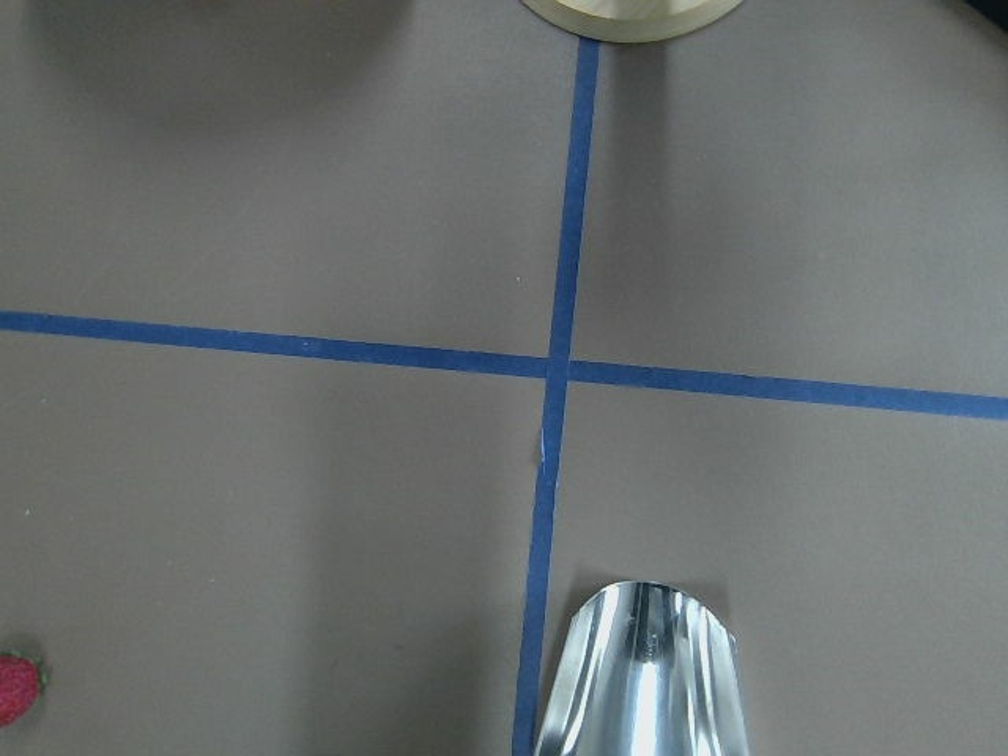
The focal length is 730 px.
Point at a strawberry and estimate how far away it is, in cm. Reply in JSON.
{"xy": [22, 676], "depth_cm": 35.4}
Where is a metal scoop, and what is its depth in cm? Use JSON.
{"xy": [646, 685], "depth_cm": 32.3}
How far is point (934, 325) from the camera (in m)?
0.34
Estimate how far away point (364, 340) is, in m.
0.36
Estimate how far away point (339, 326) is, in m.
0.36
